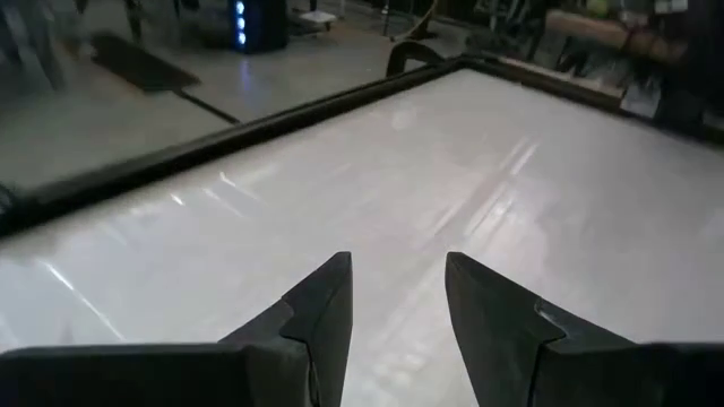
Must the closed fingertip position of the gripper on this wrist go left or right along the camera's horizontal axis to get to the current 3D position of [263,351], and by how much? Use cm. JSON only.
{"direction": "left", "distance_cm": 2.2}

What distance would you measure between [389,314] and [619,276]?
0.634 feet

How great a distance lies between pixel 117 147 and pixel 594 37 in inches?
90.84

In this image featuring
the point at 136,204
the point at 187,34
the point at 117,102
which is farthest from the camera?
the point at 187,34

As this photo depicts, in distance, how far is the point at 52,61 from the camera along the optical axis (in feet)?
7.50

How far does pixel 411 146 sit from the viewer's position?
1.368 ft

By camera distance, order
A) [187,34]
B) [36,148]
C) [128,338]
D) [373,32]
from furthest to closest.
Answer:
[373,32] > [187,34] > [36,148] > [128,338]

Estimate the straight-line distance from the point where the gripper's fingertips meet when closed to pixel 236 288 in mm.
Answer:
156

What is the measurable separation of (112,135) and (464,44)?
3874mm

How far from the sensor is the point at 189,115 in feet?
7.11

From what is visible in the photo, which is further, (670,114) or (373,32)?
(373,32)

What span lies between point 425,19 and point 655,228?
458.3cm

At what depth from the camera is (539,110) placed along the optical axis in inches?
22.46

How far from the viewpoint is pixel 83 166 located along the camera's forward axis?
165.6 centimetres

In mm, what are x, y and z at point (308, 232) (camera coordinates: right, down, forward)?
(-44, 19, 282)

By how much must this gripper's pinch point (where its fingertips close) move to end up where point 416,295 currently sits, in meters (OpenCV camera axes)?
(0.024, 0.040, 0.136)

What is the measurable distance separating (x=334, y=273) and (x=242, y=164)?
0.28 metres

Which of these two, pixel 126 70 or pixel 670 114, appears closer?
pixel 670 114

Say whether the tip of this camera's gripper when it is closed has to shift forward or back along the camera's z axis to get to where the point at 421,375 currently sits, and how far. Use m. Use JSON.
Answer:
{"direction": "forward", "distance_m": 0.091}

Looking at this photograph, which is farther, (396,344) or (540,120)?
(540,120)

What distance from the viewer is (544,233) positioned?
31.9 cm

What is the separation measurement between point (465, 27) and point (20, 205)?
16.934 ft

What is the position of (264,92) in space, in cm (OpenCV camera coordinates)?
(-71.4, -80.8, 257.2)

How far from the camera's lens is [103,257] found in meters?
0.24

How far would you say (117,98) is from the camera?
2242 millimetres

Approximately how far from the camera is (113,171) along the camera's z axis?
0.947ft

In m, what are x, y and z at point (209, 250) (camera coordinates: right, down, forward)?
(-0.108, 0.030, 0.254)
